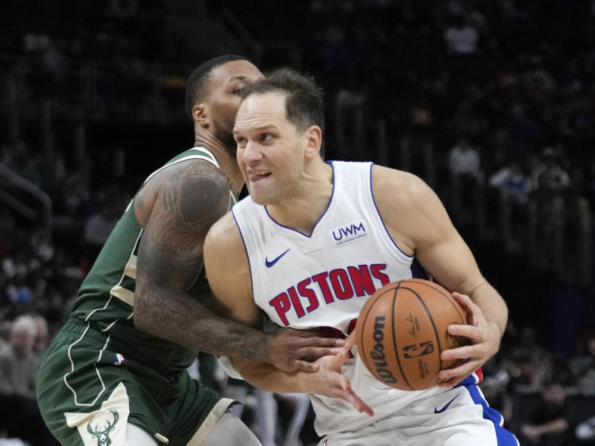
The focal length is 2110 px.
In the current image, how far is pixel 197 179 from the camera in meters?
8.50

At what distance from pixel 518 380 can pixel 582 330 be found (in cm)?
561

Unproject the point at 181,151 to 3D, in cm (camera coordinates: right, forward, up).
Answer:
(-192, 3468, 118)

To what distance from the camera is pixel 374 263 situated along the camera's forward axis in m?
8.06

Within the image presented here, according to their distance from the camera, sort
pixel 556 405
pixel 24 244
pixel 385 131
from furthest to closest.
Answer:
pixel 385 131 > pixel 24 244 > pixel 556 405

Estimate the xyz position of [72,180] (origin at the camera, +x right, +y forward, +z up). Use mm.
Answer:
(-3221, 30074, 603)

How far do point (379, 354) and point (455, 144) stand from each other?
2696cm

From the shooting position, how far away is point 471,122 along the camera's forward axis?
118 feet

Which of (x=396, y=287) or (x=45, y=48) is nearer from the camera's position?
(x=396, y=287)

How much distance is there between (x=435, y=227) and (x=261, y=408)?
13209 mm

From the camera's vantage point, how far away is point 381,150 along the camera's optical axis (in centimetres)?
3179

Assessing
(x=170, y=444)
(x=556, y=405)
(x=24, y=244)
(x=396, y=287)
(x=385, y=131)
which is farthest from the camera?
(x=385, y=131)

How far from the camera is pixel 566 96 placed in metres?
38.5

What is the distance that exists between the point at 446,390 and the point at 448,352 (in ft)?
2.70

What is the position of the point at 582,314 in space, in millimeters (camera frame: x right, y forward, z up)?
(4102, 30293, -1319)

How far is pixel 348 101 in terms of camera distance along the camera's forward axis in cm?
3454

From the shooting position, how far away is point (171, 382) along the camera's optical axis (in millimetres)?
9161

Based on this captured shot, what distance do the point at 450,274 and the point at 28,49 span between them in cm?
2566

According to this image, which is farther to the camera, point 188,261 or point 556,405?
point 556,405

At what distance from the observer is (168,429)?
9.16m

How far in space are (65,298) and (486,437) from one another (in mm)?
16790

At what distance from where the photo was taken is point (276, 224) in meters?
8.30

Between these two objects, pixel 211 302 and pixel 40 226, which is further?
pixel 40 226
